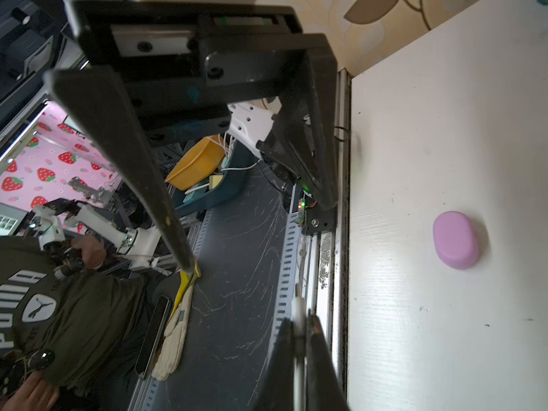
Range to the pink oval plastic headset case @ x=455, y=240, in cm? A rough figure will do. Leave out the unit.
24
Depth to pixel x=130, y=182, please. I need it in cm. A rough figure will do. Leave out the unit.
11
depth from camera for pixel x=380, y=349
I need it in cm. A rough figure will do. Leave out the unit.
26
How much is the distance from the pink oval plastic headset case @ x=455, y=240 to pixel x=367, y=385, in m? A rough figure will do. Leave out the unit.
0.18
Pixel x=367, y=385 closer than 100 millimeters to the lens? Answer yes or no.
no
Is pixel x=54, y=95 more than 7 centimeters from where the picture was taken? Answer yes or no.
yes
